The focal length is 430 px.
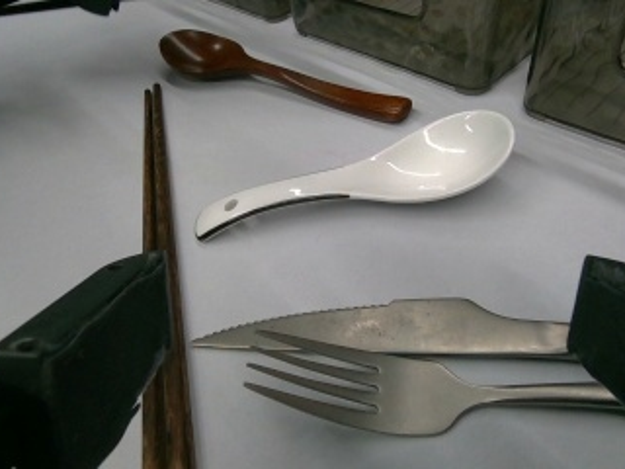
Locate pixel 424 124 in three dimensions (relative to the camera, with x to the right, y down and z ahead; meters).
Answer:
(0.055, -0.054, 0.205)

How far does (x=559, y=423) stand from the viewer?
11.2 cm

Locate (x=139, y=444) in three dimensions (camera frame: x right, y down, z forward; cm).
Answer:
(-5.3, 6.4, 13.1)

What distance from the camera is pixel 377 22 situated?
229 millimetres

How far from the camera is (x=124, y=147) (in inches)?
9.54

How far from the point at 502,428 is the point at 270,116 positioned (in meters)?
0.184

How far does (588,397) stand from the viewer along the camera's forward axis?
112 mm

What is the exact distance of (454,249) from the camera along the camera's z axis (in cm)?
15.6

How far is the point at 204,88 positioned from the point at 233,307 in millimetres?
167

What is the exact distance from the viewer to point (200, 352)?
148 millimetres

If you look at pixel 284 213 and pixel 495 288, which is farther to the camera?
pixel 284 213

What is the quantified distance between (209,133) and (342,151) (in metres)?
0.079

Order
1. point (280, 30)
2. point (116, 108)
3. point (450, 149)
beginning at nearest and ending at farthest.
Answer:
point (450, 149), point (116, 108), point (280, 30)

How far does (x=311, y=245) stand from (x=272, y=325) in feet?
0.122

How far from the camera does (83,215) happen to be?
8.28 inches

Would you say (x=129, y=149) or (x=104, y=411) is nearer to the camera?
(x=104, y=411)

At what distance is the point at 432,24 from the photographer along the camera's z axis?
0.668 ft
